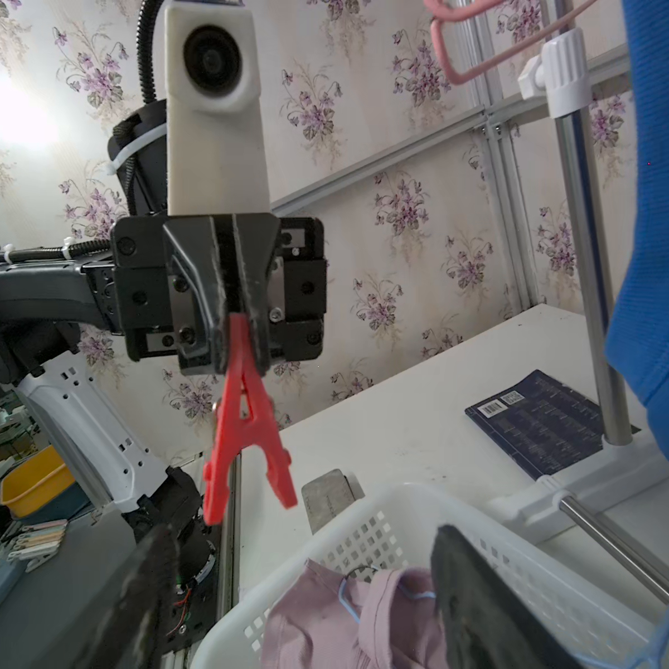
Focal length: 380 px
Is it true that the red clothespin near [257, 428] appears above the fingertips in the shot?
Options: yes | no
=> yes
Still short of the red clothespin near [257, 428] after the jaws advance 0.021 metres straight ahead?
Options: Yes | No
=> Yes
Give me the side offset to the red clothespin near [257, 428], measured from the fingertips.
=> left 0.6 inches
